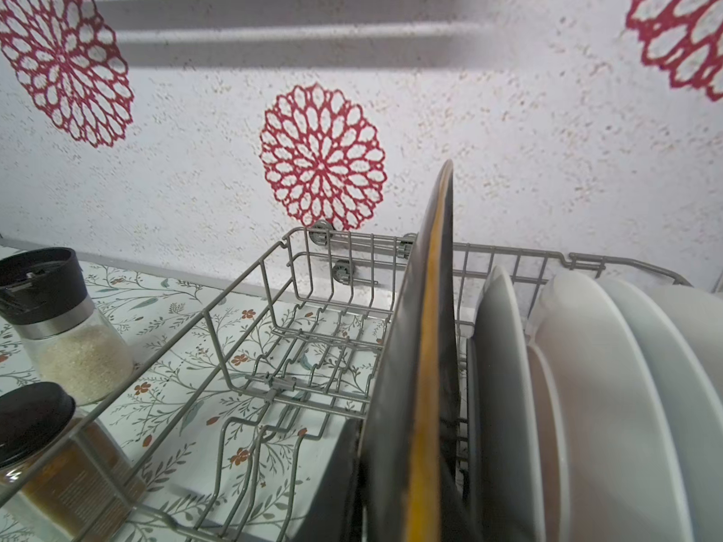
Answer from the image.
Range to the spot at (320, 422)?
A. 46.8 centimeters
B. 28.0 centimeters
B
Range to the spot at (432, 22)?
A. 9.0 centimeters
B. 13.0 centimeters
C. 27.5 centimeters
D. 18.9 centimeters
C
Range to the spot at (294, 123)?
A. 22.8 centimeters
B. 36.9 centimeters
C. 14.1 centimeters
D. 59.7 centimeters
B
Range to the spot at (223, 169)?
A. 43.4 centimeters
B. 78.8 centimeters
A
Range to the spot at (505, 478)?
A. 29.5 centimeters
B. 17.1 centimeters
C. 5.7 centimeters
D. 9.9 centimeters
D
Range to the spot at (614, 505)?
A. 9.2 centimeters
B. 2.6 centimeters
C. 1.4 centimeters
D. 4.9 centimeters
A
